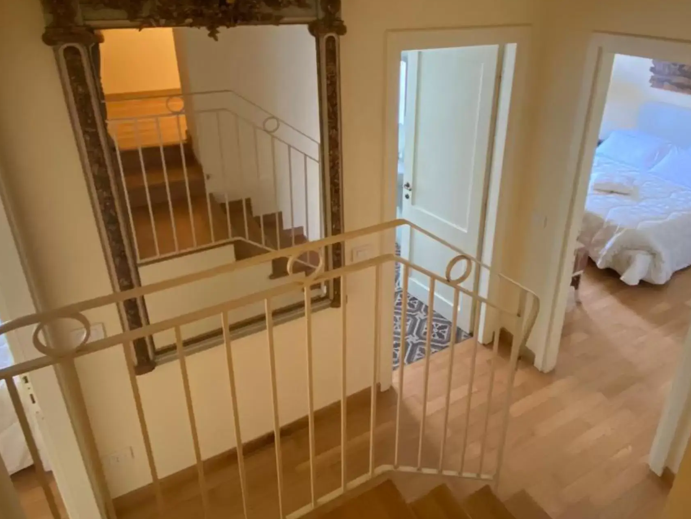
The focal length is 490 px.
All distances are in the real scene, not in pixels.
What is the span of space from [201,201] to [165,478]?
4.43 ft

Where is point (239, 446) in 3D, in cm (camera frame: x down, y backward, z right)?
(50, -148, -28)

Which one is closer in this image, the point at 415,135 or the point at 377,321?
the point at 377,321

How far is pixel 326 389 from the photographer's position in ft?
9.36

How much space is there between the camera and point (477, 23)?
7.38ft

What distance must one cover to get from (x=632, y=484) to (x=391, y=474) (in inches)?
54.4

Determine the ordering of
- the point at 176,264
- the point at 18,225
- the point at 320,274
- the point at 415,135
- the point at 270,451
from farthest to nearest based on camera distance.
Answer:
the point at 415,135
the point at 270,451
the point at 176,264
the point at 18,225
the point at 320,274

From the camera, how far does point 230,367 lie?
4.56 ft

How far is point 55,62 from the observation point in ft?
5.47

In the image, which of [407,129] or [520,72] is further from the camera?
[407,129]

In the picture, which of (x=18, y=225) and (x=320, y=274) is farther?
(x=18, y=225)

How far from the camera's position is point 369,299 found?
2.67 metres

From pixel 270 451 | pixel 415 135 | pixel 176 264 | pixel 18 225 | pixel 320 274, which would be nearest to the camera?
pixel 320 274

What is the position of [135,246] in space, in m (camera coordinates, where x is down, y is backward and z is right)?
(-0.07, -2.04, -0.81)

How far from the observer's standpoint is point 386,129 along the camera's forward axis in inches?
90.0

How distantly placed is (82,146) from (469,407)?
170cm

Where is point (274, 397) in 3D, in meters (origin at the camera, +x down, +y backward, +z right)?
(0.37, -1.47, -0.19)

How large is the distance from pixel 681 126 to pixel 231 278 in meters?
5.18

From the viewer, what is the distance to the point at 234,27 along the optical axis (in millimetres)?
1868

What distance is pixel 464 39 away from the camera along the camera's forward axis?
2.24 m

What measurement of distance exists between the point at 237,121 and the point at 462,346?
209 centimetres

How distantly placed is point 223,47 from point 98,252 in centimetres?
99

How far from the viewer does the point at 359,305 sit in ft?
8.70
